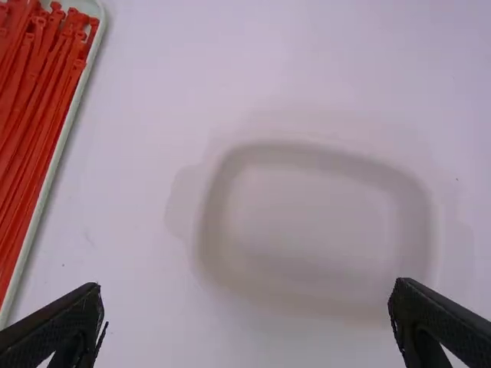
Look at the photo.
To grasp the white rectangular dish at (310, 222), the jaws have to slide right.
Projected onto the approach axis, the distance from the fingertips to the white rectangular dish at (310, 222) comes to 6.4in.
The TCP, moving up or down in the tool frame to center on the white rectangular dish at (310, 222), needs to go 2.9in down.
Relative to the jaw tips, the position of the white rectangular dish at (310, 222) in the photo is higher.
